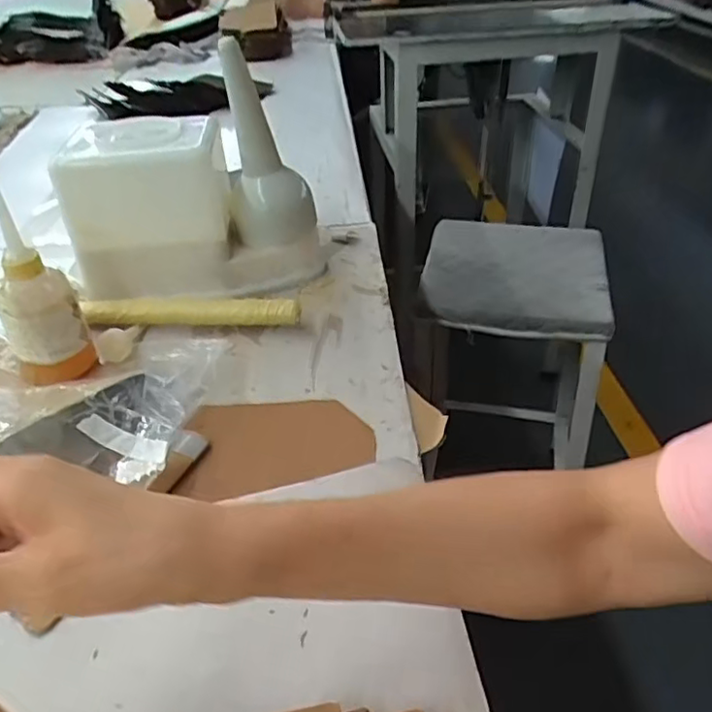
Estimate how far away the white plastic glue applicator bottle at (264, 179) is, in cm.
63.6
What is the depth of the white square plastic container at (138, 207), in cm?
64.3
